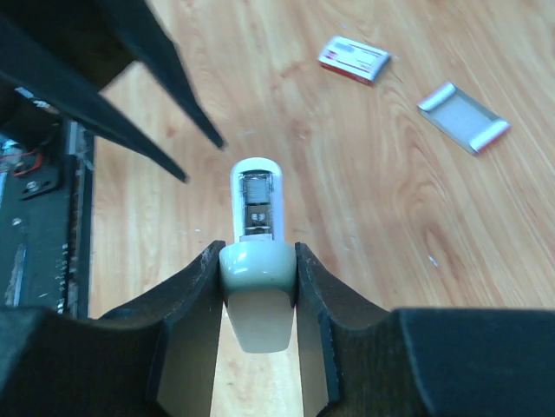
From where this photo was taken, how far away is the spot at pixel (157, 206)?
39.1 centimetres
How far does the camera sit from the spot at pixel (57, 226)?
42.5 centimetres
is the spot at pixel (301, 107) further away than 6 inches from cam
yes
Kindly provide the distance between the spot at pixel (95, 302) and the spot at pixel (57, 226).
12.6 centimetres
